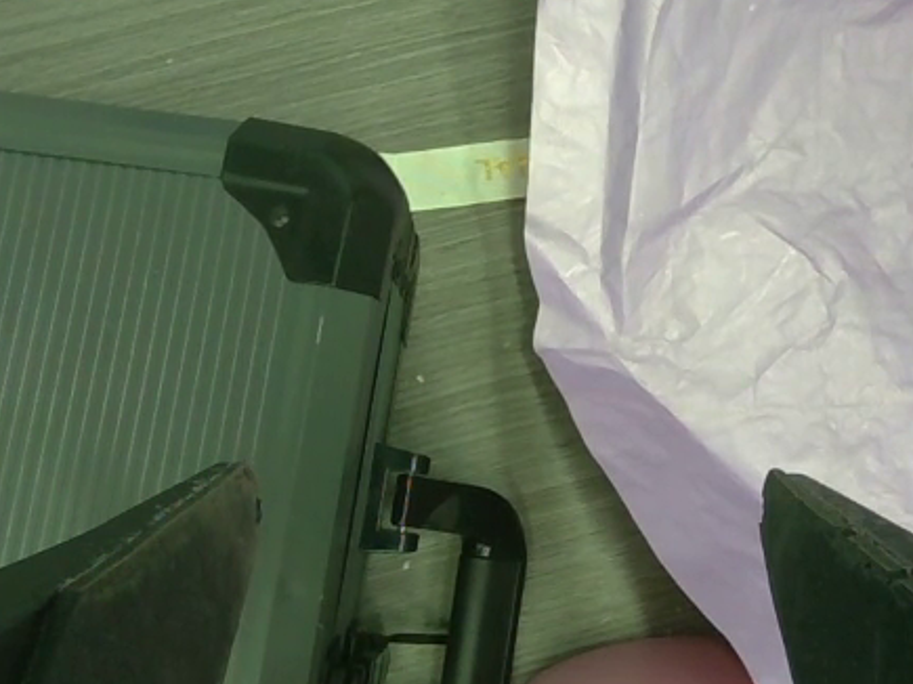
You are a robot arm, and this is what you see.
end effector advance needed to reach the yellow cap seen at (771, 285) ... not in the image
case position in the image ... (11, 330)
